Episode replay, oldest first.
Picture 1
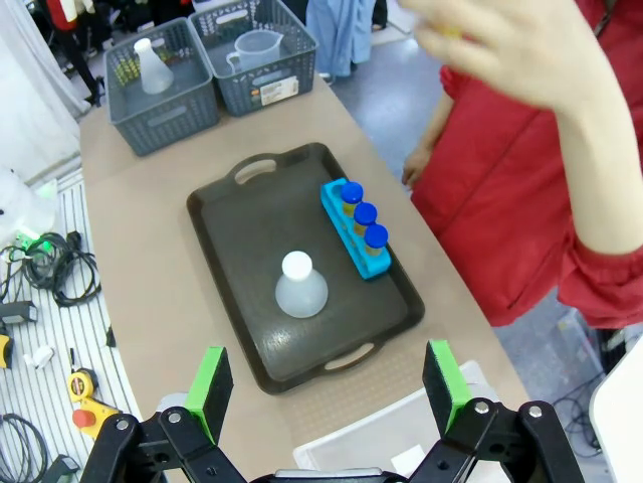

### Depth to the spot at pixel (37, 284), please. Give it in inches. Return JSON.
{"answer_in": 27.6}

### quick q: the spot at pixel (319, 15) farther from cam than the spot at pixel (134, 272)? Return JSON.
{"answer": true}

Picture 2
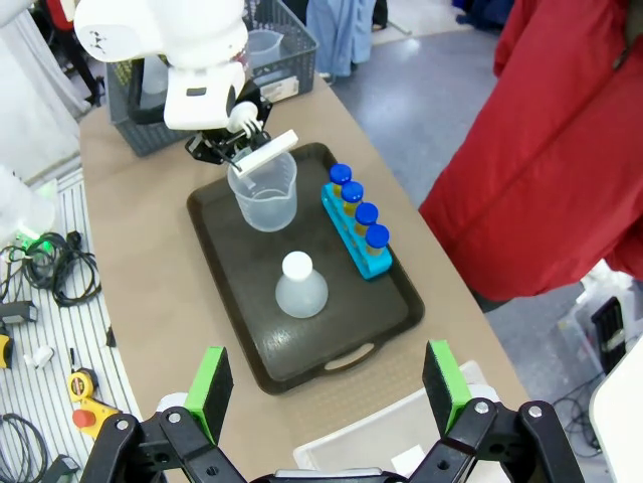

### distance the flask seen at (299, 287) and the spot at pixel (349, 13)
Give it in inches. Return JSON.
{"answer_in": 62.8}

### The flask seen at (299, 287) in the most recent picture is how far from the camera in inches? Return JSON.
{"answer_in": 19.5}

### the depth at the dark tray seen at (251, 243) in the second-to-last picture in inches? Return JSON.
{"answer_in": 24.7}

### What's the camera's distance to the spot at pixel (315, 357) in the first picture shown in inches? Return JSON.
{"answer_in": 21.8}

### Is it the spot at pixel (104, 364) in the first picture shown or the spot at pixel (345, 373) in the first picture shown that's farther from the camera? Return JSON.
{"answer": "spot at pixel (104, 364) in the first picture shown"}

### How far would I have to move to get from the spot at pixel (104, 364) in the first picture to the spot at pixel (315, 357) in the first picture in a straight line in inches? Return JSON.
{"answer_in": 19.0}

